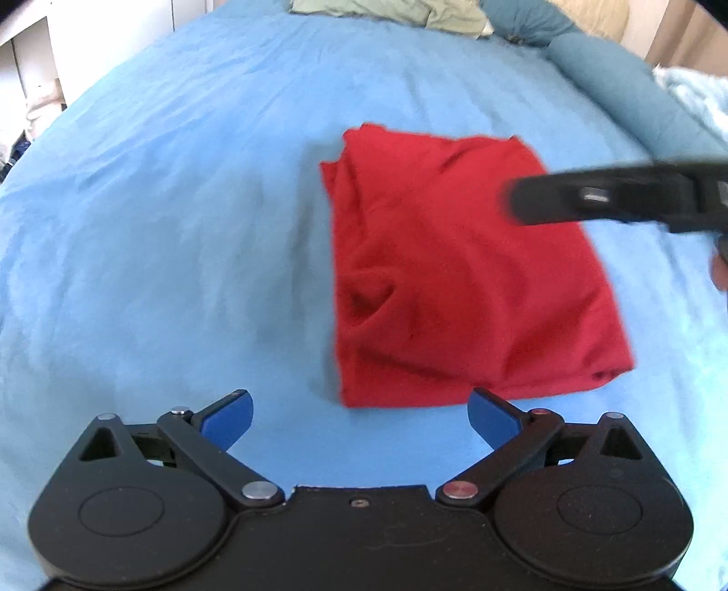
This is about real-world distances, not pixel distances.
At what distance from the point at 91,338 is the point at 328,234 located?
0.178 m

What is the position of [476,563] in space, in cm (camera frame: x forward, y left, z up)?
(4.1, -1.8, -4.0)

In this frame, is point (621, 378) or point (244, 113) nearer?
point (621, 378)

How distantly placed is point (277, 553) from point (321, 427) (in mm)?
123

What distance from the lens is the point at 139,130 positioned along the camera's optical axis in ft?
0.915

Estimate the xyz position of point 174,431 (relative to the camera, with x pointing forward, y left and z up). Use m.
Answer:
(0.079, 0.051, -0.032)

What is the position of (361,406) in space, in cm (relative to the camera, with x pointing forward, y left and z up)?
(17.3, 0.0, -4.9)

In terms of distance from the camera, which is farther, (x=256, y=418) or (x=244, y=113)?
(x=244, y=113)

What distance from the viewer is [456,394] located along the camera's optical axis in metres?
0.179

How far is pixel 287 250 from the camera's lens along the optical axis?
8.74 inches

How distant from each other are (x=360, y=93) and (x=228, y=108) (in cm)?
16.9

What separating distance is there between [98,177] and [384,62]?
482 mm

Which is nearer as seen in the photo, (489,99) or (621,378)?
(621,378)

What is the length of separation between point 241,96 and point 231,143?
0.397 ft

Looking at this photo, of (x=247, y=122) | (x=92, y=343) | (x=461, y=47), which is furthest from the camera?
(x=461, y=47)

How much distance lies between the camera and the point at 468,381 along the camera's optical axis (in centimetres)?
18.0

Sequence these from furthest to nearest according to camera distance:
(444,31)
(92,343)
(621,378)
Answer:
(444,31)
(621,378)
(92,343)

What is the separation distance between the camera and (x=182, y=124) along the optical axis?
0.292 m

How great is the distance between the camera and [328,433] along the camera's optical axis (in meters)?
0.164

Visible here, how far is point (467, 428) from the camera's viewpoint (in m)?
0.174

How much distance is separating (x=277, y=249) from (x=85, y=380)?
6.09 inches

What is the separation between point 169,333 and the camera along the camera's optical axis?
177mm

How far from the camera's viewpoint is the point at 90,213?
0.694ft
